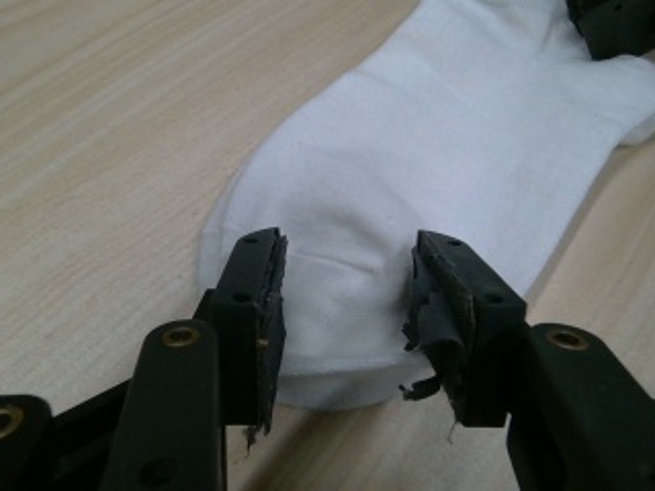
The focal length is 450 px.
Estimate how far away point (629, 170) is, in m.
0.152
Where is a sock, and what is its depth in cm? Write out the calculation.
Position in the image: (451, 134)
Edges: (338, 80), (525, 294)
Size in pixels = √((525 - 338)² + (294 - 80)²) = 284 px
Real size ≈ 8.4 cm
Distance from the camera = focal length · real size / size in pixels = 450 · 8.4 / 284 = 13.3 cm
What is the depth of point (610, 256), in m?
0.135
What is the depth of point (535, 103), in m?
0.158
